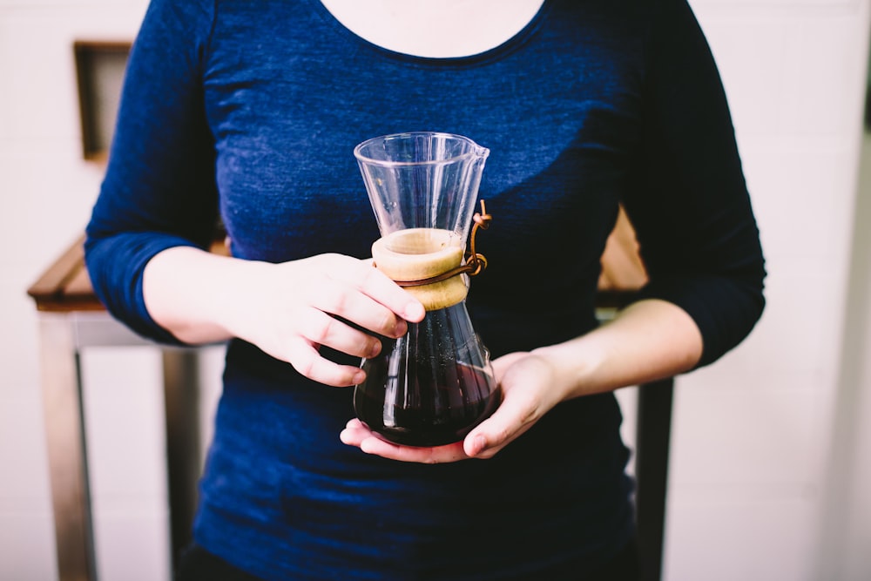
(1) Estimate how far from the lens the chemex coffee maker at column 437, row 276 is.
Options: 73.2 cm | 105.2 cm
Solution: 73.2 cm
(2) Judge whether point column 118, row 202 lies more than 50 cm away from the camera.
Options: No | Yes
Solution: Yes
(3) Quick one: depth of point column 275, row 229?
Options: 42.2 cm | 60.7 cm | 125.4 cm | 87.3 cm
Solution: 87.3 cm
(4) the depth at point column 523, row 97?
Options: 87.1 cm | 133.6 cm
Solution: 87.1 cm
